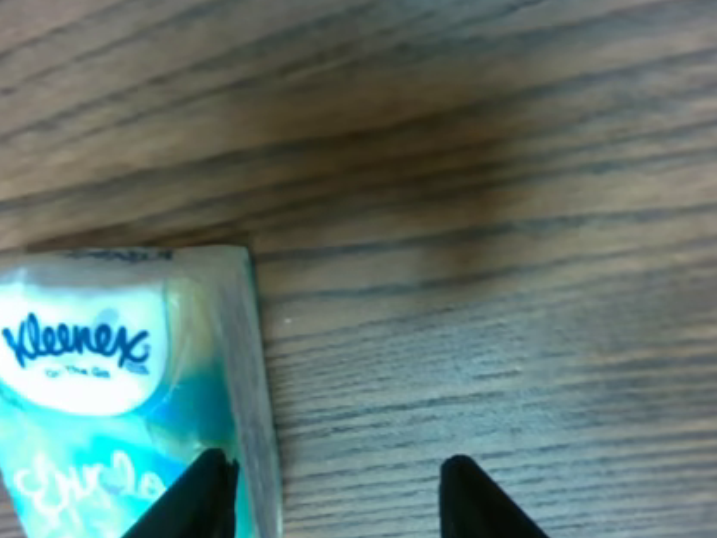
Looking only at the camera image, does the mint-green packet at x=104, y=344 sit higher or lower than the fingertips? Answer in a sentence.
In the camera image, the mint-green packet at x=104, y=344 appears higher than the fingertips.
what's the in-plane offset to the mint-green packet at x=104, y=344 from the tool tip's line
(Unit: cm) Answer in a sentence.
The lateral and vertical move bringing the gripper in line with the mint-green packet at x=104, y=344 is 4.2 centimetres left and 2.2 centimetres up.
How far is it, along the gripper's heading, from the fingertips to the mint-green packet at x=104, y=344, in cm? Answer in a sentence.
In the pointing direction, the distance still to close between the jaws and the mint-green packet at x=104, y=344 is 0.9 centimetres.
